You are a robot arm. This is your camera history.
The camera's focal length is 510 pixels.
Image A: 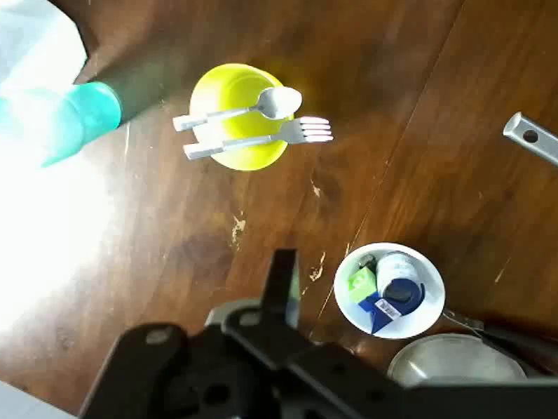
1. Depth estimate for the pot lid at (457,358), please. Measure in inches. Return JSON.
{"result_in": 24.9}
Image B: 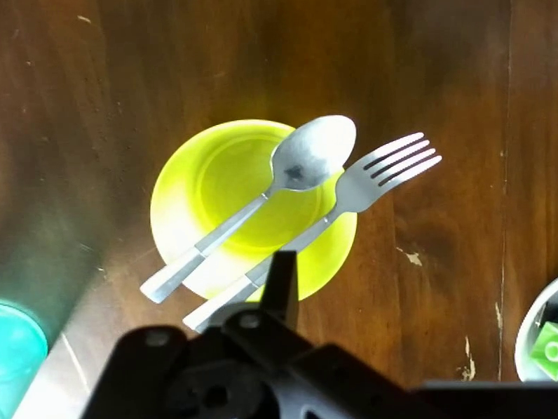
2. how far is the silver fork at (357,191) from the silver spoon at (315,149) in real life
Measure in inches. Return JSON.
{"result_in": 1.6}
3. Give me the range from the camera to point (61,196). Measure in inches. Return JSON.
{"result_in": 14.0}
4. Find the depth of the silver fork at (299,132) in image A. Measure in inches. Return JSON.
{"result_in": 22.2}
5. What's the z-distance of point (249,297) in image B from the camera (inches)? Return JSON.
{"result_in": 12.8}
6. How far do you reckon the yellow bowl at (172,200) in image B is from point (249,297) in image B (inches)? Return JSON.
{"result_in": 3.0}
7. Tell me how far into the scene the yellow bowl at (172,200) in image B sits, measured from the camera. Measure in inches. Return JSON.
{"result_in": 12.8}
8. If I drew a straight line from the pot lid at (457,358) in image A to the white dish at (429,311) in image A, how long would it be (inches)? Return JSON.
{"result_in": 3.1}
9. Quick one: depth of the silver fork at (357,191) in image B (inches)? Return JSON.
{"result_in": 11.7}
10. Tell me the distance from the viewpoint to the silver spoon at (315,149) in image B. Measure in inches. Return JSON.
{"result_in": 10.8}
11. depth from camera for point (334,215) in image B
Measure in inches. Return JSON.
{"result_in": 11.8}
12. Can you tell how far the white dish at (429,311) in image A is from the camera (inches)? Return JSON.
{"result_in": 24.3}
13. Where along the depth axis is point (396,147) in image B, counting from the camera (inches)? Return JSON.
{"result_in": 11.0}
